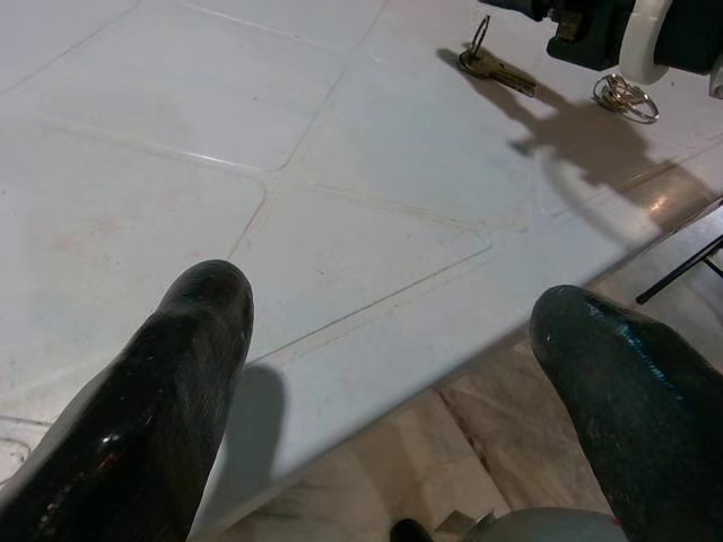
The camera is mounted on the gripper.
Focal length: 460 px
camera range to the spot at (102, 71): 204 mm
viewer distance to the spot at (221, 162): 187 mm
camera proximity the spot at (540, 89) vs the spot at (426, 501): the spot at (540, 89)
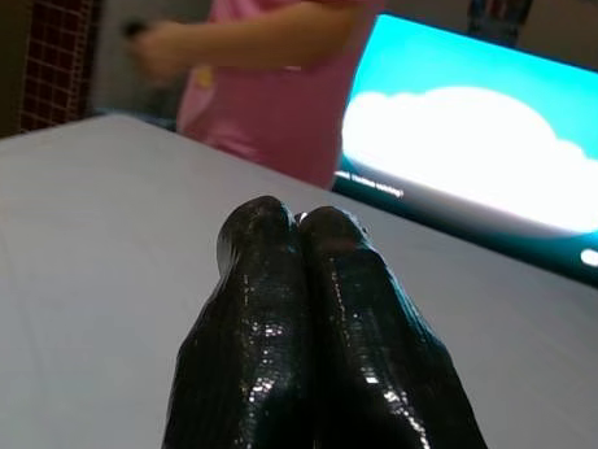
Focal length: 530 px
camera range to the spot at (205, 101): 900 mm
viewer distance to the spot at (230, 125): 893 mm
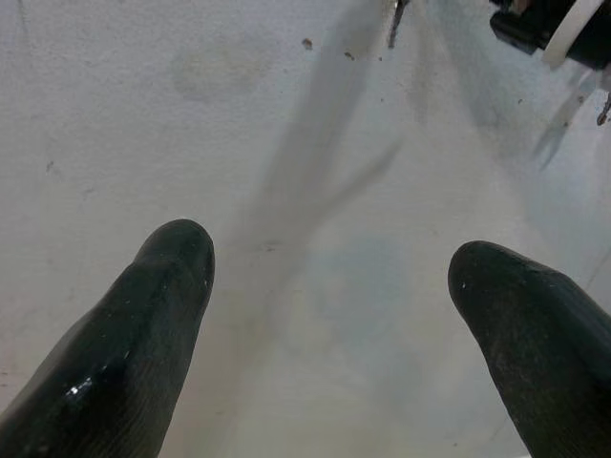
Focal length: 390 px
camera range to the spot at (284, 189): 352 mm
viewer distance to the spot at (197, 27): 268 mm
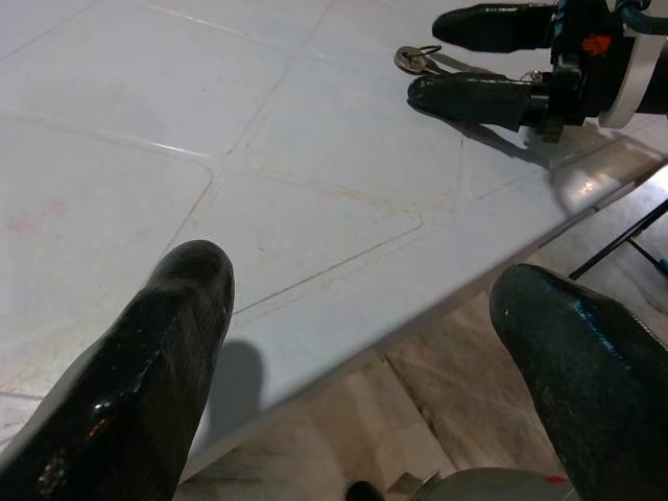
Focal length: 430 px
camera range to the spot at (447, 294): 175 mm
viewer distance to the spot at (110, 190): 164 mm
